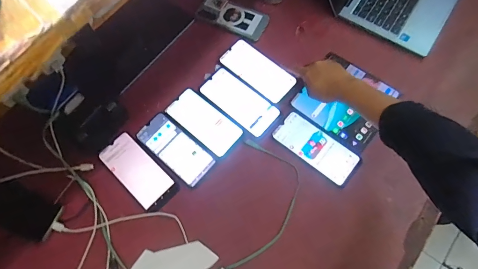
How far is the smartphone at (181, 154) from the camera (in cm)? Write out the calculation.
Edges: (148, 123), (204, 175)
Physical span across the view ≈ 14.8 cm
Apparent span = sqrt((204 - 148)^2 + (175 - 123)^2) = 76 px
Focal length ≈ 320 px
Distance from the camera = focal length * physical span / apparent span = 320 * 14.8 / 76 = 62.3 cm
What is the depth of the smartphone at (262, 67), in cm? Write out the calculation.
Edges: (229, 48), (287, 92)
Physical span across the view ≈ 15.3 cm
Apparent span = sqrt((287 - 229)^2 + (92 - 48)^2) = 73 px
Distance from the camera = focal length * physical span / apparent span = 320 * 15.3 / 73 = 67.1 cm
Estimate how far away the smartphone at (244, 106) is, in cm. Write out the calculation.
Edges: (210, 77), (270, 125)
Physical span across the view ≈ 15.5 cm
Apparent span = sqrt((270 - 210)^2 + (125 - 77)^2) = 77 px
Distance from the camera = focal length * physical span / apparent span = 320 * 15.5 / 77 = 64.4 cm
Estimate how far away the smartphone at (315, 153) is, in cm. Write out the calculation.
Edges: (281, 124), (351, 173)
Physical span across the view ≈ 16.3 cm
Apparent span = sqrt((351 - 281)^2 + (173 - 124)^2) = 85 px
Distance from the camera = focal length * physical span / apparent span = 320 * 16.3 / 85 = 61.4 cm
